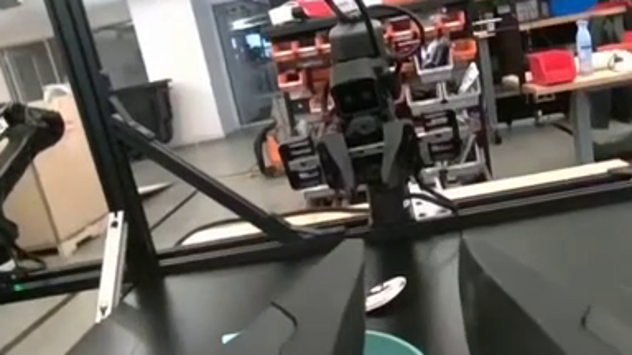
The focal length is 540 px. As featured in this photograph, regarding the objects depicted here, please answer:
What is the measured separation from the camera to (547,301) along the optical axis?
0.240 ft

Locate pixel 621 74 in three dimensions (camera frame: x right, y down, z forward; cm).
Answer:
(122.6, -41.3, 203.1)

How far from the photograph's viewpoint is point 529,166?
297.4 centimetres

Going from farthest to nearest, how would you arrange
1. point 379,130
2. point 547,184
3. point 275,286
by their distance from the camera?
point 547,184, point 275,286, point 379,130

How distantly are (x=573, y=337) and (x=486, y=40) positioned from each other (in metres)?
2.808

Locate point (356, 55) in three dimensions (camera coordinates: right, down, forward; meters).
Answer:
(0.044, -0.132, 0.569)

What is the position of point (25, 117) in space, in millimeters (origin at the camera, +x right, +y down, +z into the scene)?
(-455, -95, 872)

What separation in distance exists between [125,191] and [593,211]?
62.8cm

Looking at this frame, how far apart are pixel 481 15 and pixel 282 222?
86.48 inches

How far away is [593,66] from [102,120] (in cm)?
208.8

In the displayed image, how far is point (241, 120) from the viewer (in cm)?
526.2

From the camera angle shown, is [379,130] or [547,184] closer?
[379,130]

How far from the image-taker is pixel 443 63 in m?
2.135

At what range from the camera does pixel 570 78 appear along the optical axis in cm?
208.4

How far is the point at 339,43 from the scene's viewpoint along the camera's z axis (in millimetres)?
574

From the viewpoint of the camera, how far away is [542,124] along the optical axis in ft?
12.535

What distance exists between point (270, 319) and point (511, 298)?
0.034 metres

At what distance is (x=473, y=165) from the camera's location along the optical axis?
2224 mm

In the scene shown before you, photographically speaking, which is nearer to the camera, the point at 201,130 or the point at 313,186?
the point at 313,186

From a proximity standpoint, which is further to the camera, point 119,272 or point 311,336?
point 119,272

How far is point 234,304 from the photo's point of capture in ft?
2.062

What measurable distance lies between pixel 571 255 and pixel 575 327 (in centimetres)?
56.2

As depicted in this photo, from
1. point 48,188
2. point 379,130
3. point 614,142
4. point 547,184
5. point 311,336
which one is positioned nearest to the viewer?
point 311,336
